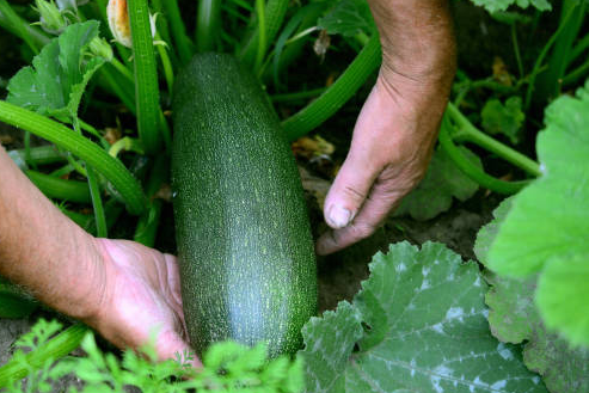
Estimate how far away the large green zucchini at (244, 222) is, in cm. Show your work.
Opposite edges: (223, 54), (254, 345)
True size ≈ 25.2 cm
Size in the image = √((254 − 223)² + (345 − 54)²) = 293 px
Focal length ≈ 1100 px
Depth = focal length × true size ÷ size in the image = 1100 × 25.2 ÷ 293 = 94.6 cm
